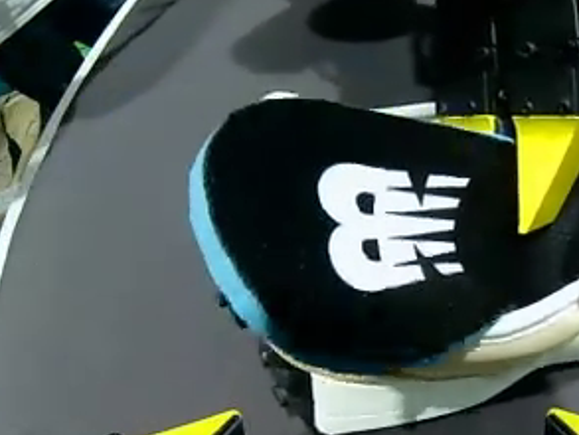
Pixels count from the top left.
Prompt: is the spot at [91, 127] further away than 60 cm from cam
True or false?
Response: false

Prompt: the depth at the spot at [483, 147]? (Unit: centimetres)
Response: The range from the camera to the spot at [483, 147] is 10.8 cm.

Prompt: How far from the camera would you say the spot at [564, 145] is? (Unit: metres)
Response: The range from the camera to the spot at [564, 145] is 0.092 m.

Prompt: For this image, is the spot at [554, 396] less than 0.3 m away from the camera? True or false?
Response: true

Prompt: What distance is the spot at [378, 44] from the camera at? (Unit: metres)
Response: From the viewpoint of this photo, the spot at [378, 44] is 0.306 m away.

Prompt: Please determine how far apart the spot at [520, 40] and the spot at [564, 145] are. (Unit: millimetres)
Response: The estimated distance from the spot at [564, 145] to the spot at [520, 40] is 33 mm.

